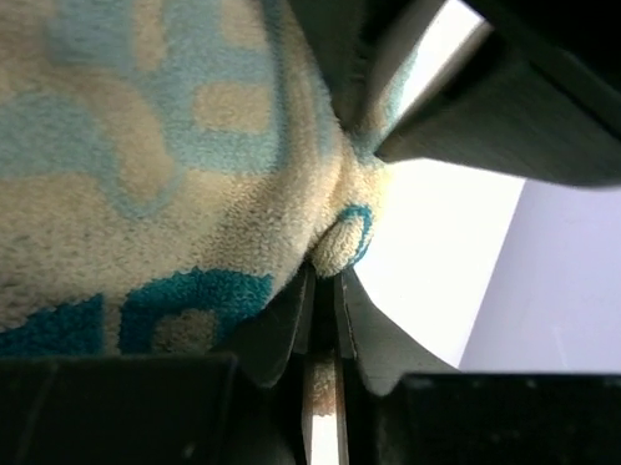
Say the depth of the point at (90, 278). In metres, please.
0.082 metres
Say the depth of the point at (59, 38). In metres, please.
0.071 metres
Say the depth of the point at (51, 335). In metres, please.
0.081 metres
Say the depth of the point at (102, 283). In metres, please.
0.084 metres
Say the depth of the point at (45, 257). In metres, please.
0.076 metres
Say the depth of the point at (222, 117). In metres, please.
0.093 metres
